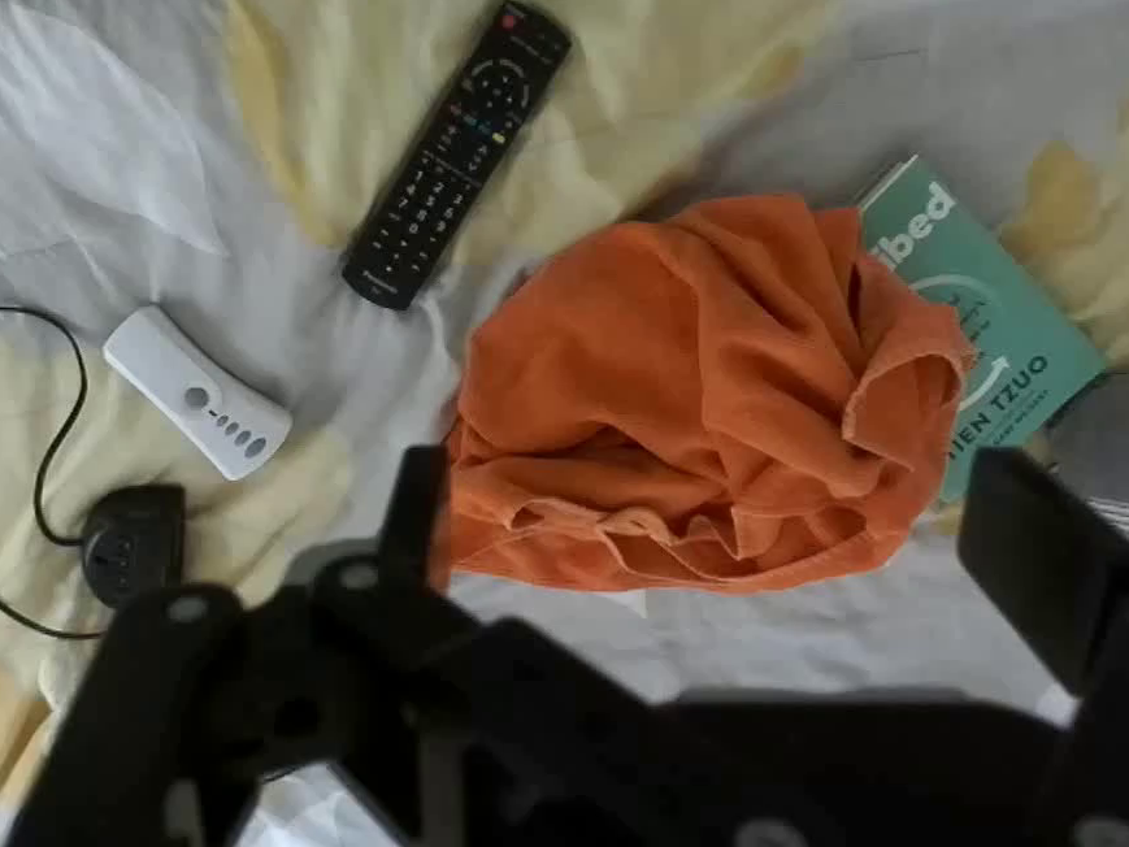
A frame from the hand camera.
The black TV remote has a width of 5.1 centimeters.
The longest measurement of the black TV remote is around 21.4 centimeters.
